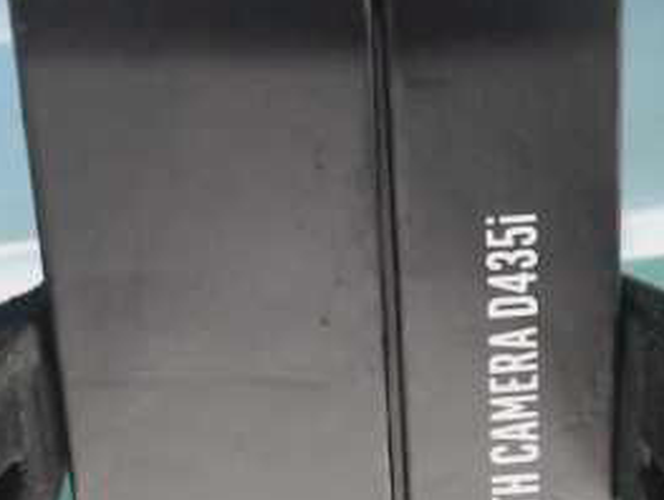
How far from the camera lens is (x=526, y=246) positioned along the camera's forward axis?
0.483 feet

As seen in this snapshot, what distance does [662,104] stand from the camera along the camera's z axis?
346mm

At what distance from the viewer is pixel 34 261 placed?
30.1cm

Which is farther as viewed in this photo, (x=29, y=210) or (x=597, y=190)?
(x=29, y=210)

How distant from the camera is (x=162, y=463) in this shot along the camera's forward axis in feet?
0.502

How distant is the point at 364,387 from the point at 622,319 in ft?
0.084

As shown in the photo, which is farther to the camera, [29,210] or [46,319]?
[29,210]

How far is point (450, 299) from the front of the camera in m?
0.149

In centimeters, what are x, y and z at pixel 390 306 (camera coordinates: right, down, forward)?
(0.5, 0.5, 14.9)

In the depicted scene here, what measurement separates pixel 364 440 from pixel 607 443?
0.92 inches

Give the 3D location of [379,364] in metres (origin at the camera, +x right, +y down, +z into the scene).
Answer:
(0.004, 0.011, 0.151)

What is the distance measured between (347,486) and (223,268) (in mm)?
25

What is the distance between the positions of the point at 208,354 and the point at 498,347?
27 millimetres

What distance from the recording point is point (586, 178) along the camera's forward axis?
0.145 m

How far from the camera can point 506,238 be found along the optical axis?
0.482 feet

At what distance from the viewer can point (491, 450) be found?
154mm

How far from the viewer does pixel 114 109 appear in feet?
0.460

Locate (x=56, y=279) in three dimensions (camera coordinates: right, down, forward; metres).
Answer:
(-0.025, 0.003, 0.146)

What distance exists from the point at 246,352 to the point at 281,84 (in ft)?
0.085

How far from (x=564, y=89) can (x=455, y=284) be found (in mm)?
21
